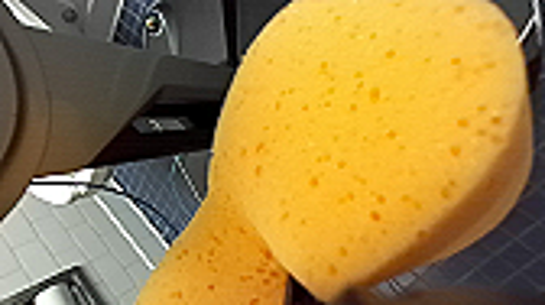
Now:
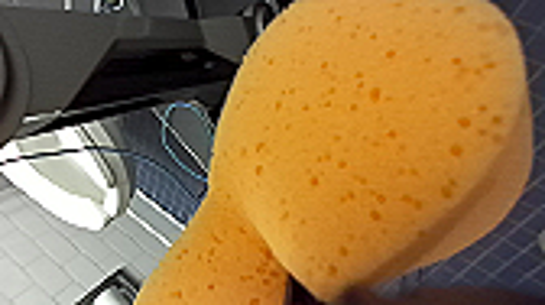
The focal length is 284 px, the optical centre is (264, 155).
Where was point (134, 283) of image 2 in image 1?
[88, 284]
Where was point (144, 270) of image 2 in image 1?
[102, 272]
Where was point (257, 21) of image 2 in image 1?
hidden
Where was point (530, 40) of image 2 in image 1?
out of view
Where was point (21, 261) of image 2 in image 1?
out of view
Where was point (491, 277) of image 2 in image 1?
out of view
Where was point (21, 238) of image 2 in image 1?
out of view
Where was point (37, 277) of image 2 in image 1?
out of view
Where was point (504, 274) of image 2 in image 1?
out of view
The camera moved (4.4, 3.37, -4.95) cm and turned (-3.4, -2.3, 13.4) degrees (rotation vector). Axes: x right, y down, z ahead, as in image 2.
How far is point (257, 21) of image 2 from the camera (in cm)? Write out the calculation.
In image 1: hidden, so can't triangulate
Depth: about 40.1 cm
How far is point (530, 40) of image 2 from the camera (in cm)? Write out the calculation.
In image 1: out of view, so can't triangulate
Depth: about 51.4 cm
